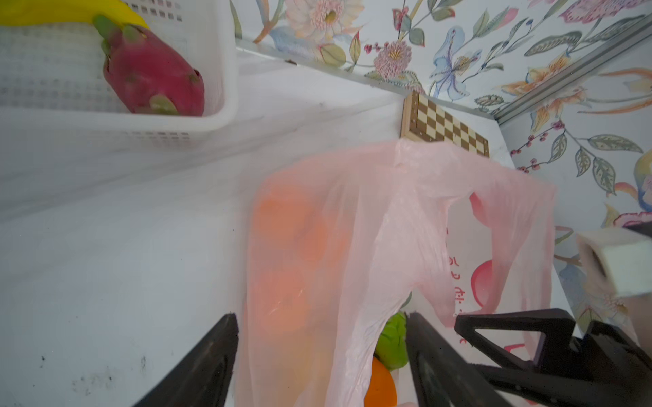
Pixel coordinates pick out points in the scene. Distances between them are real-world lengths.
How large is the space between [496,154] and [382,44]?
43.1cm

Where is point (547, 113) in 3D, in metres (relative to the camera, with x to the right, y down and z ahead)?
(0.638, -0.225, 0.645)

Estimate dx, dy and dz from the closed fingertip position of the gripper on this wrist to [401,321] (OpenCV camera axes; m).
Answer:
(0.097, 0.091, 0.184)

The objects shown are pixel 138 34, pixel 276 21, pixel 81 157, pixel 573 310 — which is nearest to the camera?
pixel 138 34

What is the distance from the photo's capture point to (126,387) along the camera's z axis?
21.2 centimetres

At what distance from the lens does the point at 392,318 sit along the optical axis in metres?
0.278

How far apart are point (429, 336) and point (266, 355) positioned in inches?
9.54

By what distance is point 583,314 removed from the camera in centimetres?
57.0

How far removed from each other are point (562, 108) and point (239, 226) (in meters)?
0.867

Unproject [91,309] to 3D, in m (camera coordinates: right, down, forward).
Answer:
(-0.222, 0.100, 0.219)

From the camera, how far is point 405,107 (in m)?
0.515

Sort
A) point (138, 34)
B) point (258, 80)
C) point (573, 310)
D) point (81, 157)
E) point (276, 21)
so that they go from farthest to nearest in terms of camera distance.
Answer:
point (573, 310) → point (276, 21) → point (258, 80) → point (81, 157) → point (138, 34)

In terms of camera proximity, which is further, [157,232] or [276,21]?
[276,21]

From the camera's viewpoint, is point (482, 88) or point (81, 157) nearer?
point (81, 157)

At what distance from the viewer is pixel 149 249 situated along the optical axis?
0.251m

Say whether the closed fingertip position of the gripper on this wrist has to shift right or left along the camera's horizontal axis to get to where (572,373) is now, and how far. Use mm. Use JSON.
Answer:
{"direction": "right", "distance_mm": 183}

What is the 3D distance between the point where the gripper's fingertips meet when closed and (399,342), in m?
0.213

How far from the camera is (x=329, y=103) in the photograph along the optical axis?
0.434m

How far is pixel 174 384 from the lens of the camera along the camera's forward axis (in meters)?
0.061

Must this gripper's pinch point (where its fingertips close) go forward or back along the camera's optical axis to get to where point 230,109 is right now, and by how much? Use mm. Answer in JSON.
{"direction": "forward", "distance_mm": 134}

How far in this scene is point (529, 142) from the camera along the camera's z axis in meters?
0.681

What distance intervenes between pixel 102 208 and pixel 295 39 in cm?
40.2

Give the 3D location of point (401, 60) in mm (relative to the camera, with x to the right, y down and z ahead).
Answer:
(181, -296, 523)

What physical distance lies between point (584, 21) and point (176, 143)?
32.37 inches

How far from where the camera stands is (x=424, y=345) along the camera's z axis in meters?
0.080

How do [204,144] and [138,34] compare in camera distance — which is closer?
[138,34]

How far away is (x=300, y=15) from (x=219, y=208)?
35.1 centimetres
